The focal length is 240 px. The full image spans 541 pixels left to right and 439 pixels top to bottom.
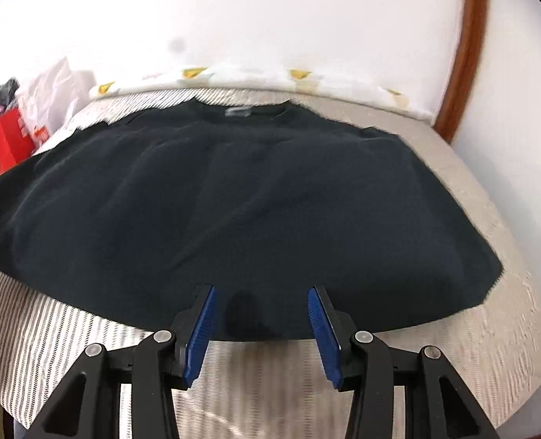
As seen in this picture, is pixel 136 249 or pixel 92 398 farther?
pixel 136 249

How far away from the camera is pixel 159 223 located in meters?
0.17

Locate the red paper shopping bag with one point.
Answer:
(5, 148)

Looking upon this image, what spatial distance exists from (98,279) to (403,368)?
0.586 feet

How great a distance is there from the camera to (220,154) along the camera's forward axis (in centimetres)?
23.4

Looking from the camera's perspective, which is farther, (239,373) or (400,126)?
(400,126)

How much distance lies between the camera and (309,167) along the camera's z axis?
222 millimetres

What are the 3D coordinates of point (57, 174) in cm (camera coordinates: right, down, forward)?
(-24.6, -5.5, 19.6)

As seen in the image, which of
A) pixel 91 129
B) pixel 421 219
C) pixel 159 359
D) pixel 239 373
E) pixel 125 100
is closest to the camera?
pixel 159 359

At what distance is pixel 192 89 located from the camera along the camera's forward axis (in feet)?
1.53

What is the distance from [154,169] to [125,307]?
130 mm

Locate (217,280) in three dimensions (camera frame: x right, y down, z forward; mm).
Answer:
(-33, 39, 147)

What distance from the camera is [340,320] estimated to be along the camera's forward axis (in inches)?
3.34

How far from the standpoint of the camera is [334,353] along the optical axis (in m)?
0.07

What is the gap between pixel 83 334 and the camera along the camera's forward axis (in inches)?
5.20

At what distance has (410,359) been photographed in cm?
6.5

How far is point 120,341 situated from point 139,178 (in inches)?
5.53

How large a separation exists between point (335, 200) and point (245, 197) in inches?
2.94
